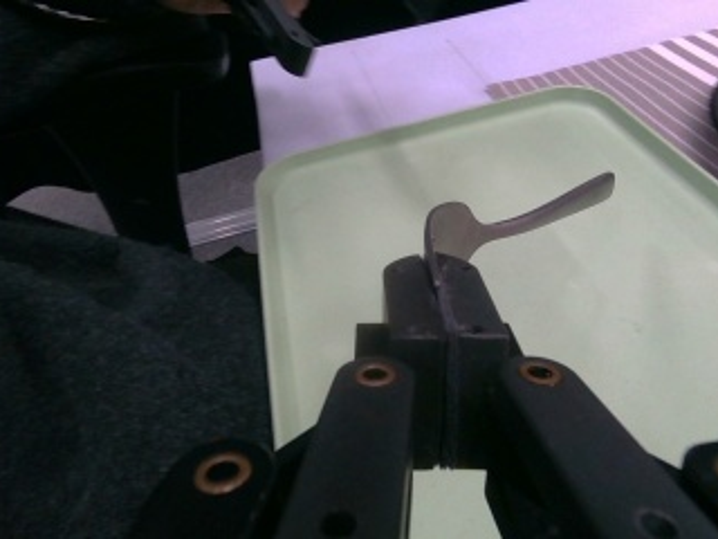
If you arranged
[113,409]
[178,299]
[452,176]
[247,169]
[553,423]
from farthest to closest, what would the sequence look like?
[247,169]
[452,176]
[178,299]
[113,409]
[553,423]

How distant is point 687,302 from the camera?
231 mm

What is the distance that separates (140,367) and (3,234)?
0.203 m

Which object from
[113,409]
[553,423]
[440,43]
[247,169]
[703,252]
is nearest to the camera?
[553,423]

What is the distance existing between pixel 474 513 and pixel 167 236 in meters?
0.433

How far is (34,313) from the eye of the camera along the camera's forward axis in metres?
0.243

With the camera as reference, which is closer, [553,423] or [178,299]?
[553,423]

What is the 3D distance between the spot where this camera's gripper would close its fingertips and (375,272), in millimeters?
172

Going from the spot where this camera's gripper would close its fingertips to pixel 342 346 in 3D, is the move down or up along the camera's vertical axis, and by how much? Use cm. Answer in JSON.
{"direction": "down", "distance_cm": 3.4}

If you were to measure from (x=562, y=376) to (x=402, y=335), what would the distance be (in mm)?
25

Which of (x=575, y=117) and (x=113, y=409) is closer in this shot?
(x=113, y=409)

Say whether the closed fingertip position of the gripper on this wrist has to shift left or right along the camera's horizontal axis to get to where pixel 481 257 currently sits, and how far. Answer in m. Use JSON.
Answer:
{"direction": "right", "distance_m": 0.056}

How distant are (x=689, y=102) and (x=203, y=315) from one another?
1.232 ft

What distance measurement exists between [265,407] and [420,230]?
0.138m

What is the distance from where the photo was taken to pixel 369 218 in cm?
31.8

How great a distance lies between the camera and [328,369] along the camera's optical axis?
24.5 cm

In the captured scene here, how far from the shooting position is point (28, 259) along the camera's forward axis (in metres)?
0.348

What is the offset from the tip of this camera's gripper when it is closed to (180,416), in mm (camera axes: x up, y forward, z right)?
(-58, 105, -92)

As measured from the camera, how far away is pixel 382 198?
0.329 metres

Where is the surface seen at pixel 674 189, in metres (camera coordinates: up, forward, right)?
(0.048, 0.283, 0.190)

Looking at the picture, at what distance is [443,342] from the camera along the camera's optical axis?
0.080m

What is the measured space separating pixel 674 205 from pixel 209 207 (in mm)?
1406

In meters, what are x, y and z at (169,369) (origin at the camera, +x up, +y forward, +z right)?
(-0.046, 0.231, -0.088)

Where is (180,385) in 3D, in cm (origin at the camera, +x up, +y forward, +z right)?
(-5.3, 22.8, -8.2)

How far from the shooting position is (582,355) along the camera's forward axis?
8.77 inches

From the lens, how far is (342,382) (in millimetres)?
71

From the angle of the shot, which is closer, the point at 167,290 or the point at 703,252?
the point at 703,252
